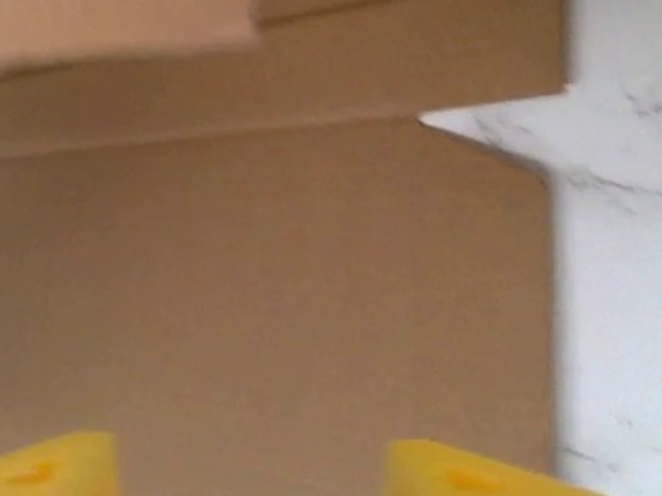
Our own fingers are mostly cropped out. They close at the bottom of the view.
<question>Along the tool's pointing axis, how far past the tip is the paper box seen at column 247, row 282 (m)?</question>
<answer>0.206 metres more.</answer>
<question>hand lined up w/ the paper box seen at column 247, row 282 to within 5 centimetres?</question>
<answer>Nope</answer>
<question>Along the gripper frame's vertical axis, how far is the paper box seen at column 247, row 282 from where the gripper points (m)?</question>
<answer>It's 0.107 metres down.</answer>
